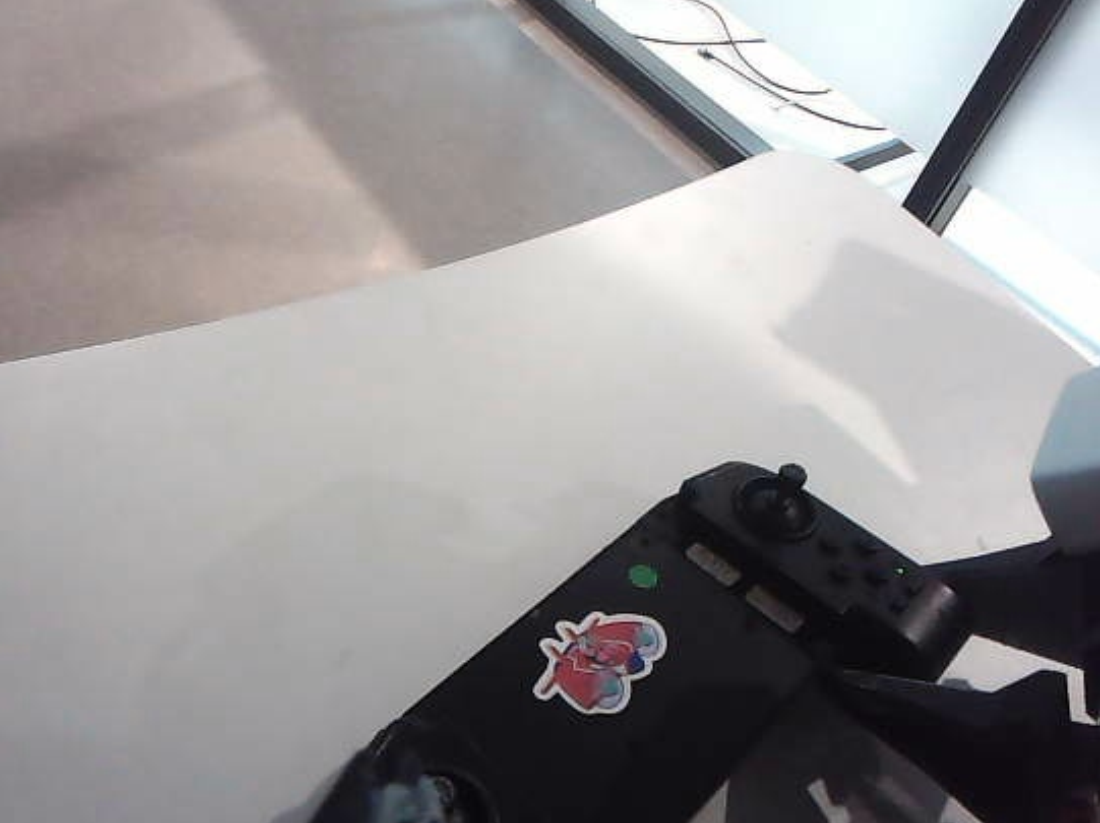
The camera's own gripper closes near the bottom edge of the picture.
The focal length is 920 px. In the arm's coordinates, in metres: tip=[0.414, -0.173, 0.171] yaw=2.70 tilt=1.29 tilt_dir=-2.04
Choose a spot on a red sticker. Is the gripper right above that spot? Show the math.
Red sticker: pixel (600, 655)
Where the gripper would land: below the picture
Offset right in the picture ≈ 0.067 m
Offset up in the picture ≈ 0.119 m
Picture right, in the arm's axes = (cos(yaw), sin(yaw)) = (cos(2.70), sin(2.70)) = (-0.904, 0.427)
Picture up, in the arm's axes = (-sin(yaw), cos(yaw)) = (-0.427, -0.904)
Move = offset right · picture right + offset up · picture up = 0.067 · (-0.904, 0.427) + 0.119 · (-0.427, -0.904) = (-0.111, -0.079) m
Target = tip + move = (0.414, -0.173) + (-0.111, -0.079) = (0.303, -0.252) m
Length of the move = √((-0.111)² + (-0.079)²) = 0.136 m
Lined up (within 0.02 m)? 0.136 ≥ 0.02, so no
